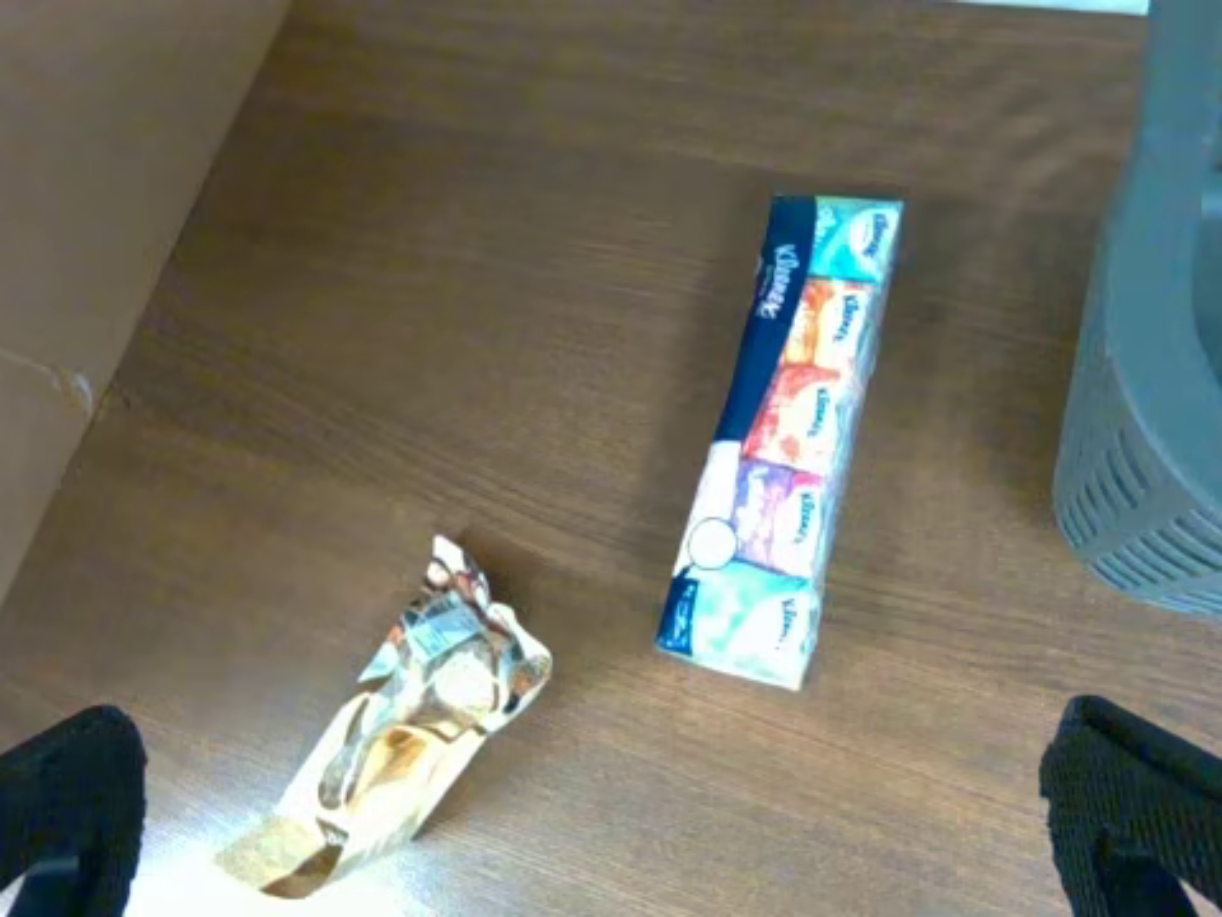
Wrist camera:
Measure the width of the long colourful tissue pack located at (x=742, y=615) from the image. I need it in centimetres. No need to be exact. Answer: It measures about 7 cm.
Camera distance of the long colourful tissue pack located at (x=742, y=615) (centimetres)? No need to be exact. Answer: I'd estimate 41 cm.
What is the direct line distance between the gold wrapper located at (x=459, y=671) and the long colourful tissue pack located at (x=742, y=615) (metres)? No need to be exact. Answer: That's roughly 0.16 m.
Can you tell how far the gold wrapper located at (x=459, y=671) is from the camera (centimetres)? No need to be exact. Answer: I'd estimate 44 cm.
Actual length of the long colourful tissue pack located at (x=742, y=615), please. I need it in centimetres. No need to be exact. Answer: It comes to about 27 cm.
